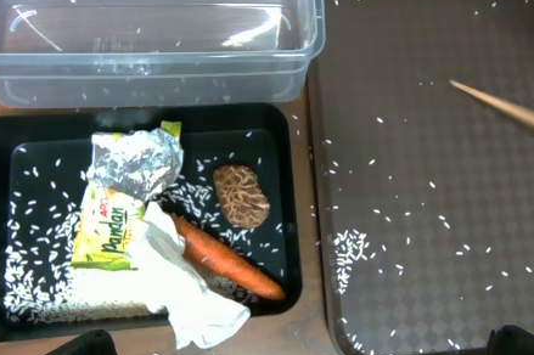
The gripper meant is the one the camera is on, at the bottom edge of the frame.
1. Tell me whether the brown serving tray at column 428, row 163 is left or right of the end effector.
right
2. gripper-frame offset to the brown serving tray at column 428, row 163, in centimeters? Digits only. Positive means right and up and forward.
(12.6, -6.2, 30.6)
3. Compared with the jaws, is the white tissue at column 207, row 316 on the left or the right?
left
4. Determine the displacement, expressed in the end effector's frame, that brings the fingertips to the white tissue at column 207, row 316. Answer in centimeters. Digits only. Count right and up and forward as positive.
(-7.1, -12.9, 15.6)
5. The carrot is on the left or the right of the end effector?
left
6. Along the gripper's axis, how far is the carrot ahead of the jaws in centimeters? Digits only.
21.6
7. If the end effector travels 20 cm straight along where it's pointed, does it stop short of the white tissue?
no
